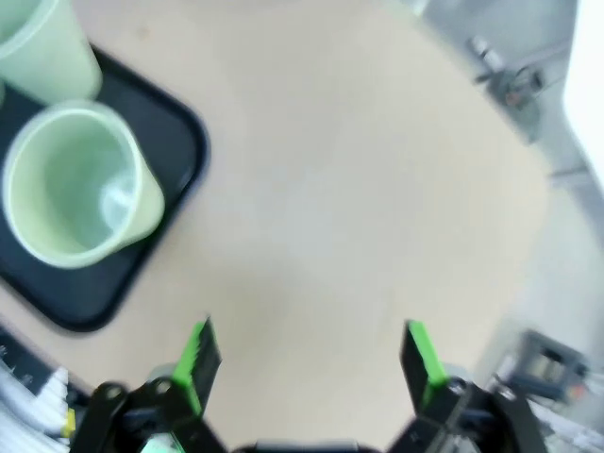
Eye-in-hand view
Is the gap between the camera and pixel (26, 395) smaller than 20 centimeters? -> no
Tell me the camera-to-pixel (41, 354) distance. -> The depth is 27.6 centimeters.
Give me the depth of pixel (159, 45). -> Somewhere near 30.7 centimeters.
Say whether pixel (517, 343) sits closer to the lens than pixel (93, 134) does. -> no
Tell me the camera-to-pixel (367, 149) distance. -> 36.9 centimeters from the camera.
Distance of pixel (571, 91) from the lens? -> Its depth is about 52.2 centimeters.
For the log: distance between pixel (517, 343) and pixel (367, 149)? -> ~191.3 centimeters
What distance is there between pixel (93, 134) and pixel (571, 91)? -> 82.0 centimeters
